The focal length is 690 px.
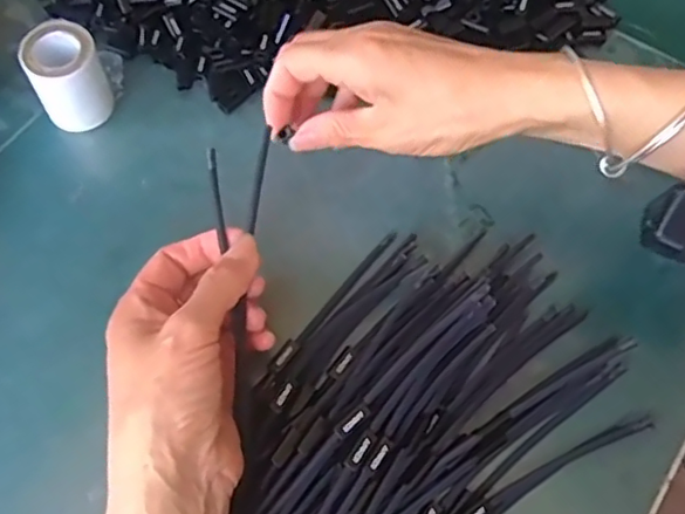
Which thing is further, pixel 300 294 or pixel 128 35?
pixel 128 35

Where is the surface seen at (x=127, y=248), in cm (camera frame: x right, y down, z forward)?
(-12.6, -0.5, 39.4)

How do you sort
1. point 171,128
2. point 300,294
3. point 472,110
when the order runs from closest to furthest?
point 472,110
point 300,294
point 171,128

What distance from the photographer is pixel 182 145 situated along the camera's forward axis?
42.2 centimetres

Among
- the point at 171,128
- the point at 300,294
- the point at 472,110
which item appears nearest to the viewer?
the point at 472,110

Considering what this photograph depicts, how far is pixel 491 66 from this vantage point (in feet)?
1.077

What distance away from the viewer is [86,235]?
394mm

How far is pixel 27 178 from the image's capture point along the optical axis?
0.404 metres

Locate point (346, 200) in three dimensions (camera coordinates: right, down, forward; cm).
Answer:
(0.2, -3.4, 41.2)

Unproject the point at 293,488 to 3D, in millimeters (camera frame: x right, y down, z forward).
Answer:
(-23, 107, 314)

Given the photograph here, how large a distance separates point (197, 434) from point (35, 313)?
159 millimetres

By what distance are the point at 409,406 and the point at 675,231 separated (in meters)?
0.147

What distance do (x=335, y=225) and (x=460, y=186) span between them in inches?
3.09

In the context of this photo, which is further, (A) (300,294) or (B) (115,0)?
(B) (115,0)

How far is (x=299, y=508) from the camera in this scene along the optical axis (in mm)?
315

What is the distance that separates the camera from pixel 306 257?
396mm

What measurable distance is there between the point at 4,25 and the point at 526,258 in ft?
1.221

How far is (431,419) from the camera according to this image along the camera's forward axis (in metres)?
0.337

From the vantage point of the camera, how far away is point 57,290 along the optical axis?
0.382 m

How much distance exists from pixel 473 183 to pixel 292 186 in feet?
0.356

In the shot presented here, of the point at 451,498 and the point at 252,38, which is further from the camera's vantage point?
the point at 252,38

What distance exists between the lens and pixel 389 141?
34.7 centimetres

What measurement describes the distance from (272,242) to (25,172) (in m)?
0.157
